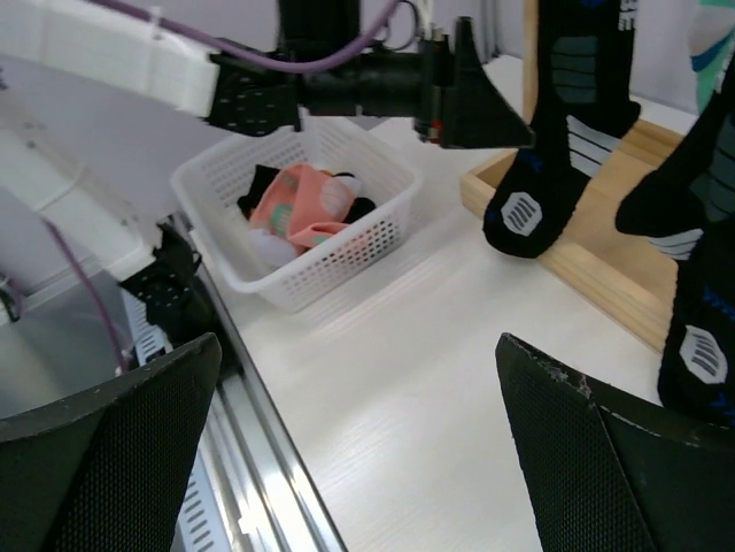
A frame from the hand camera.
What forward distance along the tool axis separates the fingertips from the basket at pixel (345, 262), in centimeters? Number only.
29.4
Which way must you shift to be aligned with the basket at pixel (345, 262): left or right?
left
